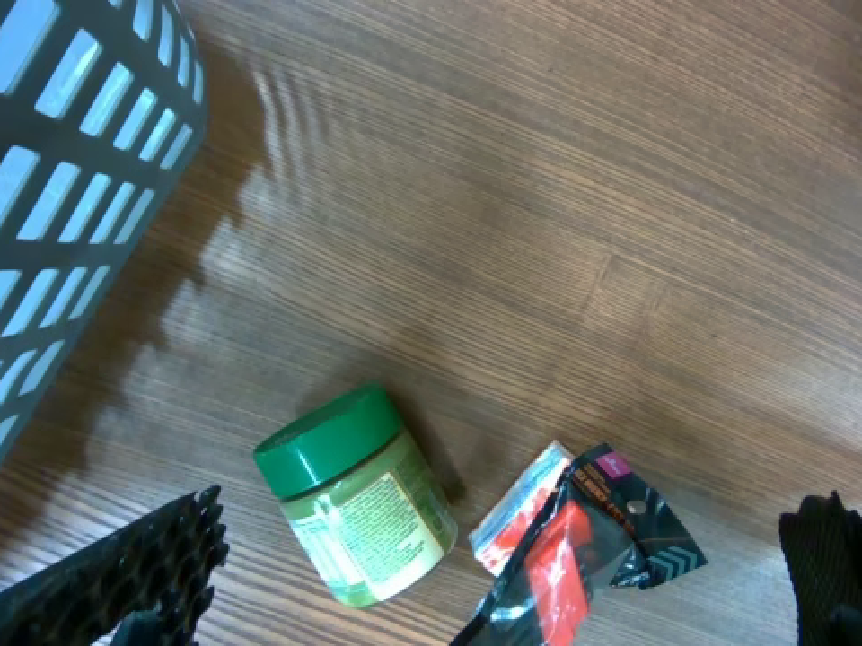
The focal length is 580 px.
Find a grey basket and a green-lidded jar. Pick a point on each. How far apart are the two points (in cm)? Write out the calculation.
Grey basket: at (67, 101), depth ≈ 15.5 cm
Green-lidded jar: at (347, 474), depth ≈ 24.4 cm
Difference in the image plane ≈ 13.4 cm
Depth difference = 24.4 - 15.5 = 8.9 cm
Straight-line distance = √(difference in the image plane² + depth difference²) = √(13.4² + 8.9²) = 16.1 cm
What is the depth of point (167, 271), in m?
0.288
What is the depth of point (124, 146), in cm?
19.6
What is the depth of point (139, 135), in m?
0.202
